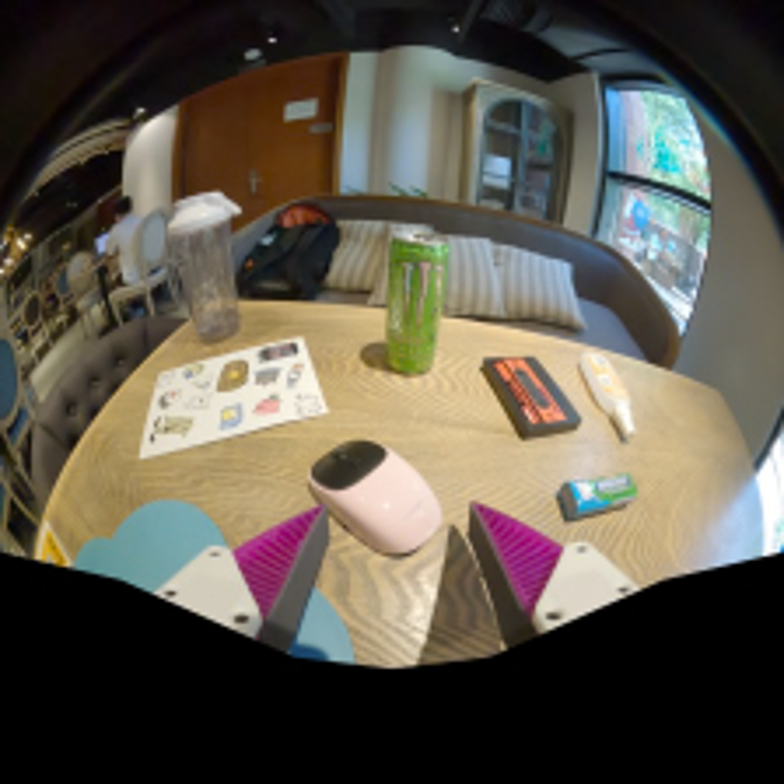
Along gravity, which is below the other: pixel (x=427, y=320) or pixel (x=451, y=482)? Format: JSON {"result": "pixel (x=451, y=482)"}
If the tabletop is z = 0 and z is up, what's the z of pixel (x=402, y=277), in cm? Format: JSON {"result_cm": 11}
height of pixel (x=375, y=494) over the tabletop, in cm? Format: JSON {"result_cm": 3}
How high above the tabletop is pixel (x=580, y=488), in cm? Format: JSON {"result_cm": 2}
